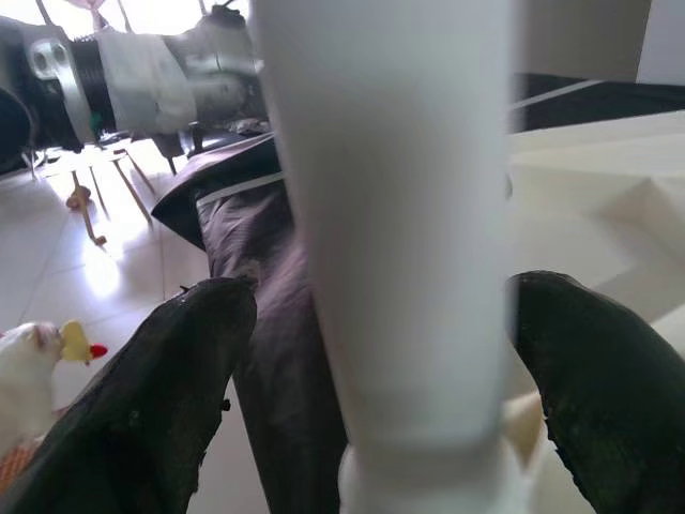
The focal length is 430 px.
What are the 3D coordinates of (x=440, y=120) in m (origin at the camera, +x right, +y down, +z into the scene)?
(0.014, -0.019, 0.064)

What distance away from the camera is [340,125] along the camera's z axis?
64 mm

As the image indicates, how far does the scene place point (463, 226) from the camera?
0.240 ft

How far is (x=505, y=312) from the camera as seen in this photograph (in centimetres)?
8.5

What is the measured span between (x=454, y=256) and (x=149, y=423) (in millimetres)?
54

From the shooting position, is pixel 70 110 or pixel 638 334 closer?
pixel 638 334

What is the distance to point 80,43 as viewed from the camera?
0.20 meters

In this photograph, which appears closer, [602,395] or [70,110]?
[602,395]

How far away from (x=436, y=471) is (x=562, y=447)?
0.03 meters

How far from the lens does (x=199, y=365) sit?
75mm

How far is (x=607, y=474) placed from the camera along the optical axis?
0.211 ft

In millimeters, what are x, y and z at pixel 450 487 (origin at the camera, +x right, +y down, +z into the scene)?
(22, 48, 88)

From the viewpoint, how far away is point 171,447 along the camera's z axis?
0.06m

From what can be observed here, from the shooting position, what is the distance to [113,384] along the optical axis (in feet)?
0.21

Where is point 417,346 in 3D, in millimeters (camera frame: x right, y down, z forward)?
(14, 17, 79)

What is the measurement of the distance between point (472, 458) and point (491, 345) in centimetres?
2.4

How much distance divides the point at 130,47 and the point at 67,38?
26mm

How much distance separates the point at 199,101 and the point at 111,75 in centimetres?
4.2

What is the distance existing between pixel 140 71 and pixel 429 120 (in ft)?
0.66

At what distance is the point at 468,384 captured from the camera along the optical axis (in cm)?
8.4
